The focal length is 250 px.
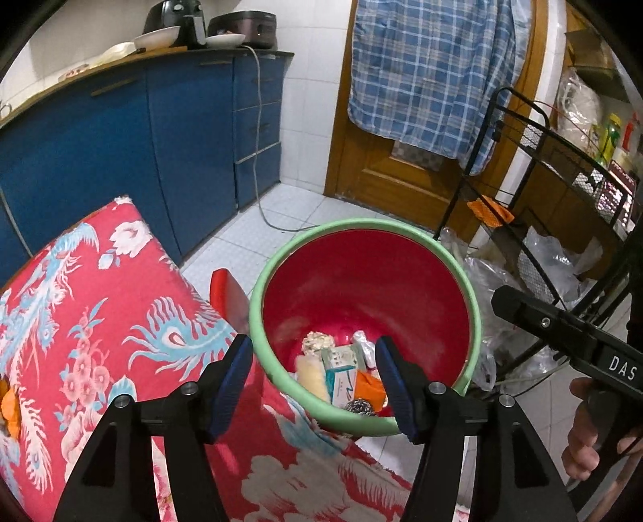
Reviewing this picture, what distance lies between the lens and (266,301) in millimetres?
244

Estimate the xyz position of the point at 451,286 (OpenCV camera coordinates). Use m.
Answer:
(0.166, 0.014, 0.273)

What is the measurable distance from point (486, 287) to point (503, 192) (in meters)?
0.874

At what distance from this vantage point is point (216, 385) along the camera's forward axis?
0.253ft

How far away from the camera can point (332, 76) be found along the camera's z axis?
0.879m

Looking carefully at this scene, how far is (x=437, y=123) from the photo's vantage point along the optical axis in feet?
2.757

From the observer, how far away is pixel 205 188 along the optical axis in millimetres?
853

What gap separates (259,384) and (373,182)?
1234 mm

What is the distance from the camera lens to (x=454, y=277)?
0.878ft

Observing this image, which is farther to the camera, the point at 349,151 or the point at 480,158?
the point at 349,151

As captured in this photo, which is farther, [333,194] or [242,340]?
[333,194]

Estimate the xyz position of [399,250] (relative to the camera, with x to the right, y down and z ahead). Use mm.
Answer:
(111, -33, 316)

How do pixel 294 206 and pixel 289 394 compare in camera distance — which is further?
pixel 294 206

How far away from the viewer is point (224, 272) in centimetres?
31.3

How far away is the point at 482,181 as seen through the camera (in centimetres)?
93.2

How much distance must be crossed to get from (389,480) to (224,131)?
1.046 m

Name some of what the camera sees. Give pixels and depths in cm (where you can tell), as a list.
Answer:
- black wire rack (563, 169)
- red floral cloth (80, 321)
- yellow sponge (310, 376): 34.3 cm

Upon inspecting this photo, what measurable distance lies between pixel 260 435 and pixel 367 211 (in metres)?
1.297
